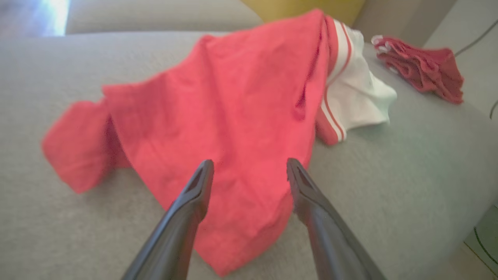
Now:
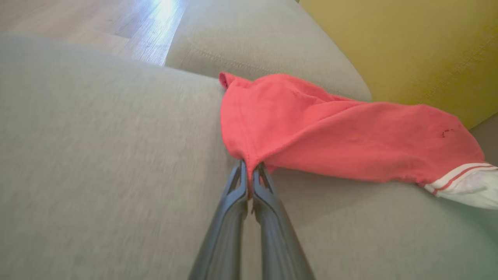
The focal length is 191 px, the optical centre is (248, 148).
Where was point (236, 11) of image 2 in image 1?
out of view
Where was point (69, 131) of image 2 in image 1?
out of view
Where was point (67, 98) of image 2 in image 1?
out of view
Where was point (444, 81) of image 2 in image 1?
out of view
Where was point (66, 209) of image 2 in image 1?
out of view
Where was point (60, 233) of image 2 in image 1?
out of view
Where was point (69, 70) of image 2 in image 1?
out of view
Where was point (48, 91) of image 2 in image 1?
out of view
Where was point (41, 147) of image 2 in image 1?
out of view
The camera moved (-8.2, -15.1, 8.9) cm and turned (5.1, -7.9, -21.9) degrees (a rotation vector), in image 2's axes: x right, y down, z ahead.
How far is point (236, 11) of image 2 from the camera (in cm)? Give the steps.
In image 1: out of view, so can't triangulate
Depth: about 52.1 cm
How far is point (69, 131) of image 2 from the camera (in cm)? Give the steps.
In image 1: out of view, so can't triangulate
Depth: about 14.2 cm
